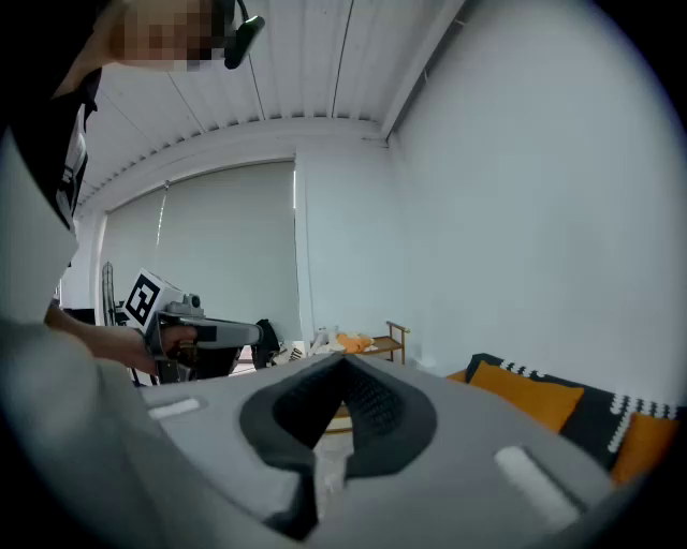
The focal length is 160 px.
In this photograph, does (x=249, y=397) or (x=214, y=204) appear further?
(x=214, y=204)

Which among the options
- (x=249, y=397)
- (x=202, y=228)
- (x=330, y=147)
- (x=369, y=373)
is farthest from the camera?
(x=330, y=147)

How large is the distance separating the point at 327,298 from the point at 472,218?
47.83 inches

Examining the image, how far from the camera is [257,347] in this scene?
4.312 feet

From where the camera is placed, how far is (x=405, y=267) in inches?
57.81

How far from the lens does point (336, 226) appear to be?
1.425 metres

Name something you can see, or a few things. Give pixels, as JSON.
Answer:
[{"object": "sofa", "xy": [526, 390]}]

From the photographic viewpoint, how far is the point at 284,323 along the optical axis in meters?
1.415

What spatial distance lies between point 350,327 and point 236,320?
1080 mm

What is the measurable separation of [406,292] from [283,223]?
132.9cm

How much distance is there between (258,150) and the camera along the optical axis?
4.722 feet

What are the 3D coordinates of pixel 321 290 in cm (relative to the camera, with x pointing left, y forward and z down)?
(19.3, 135.4, 14.5)

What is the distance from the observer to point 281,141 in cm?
148.3

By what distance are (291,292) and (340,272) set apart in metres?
0.489

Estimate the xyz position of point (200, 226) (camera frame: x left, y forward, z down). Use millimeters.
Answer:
(1522, 1347, -489)

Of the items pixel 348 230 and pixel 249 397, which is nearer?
pixel 249 397

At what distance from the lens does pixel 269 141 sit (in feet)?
4.819

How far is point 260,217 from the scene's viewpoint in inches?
56.91
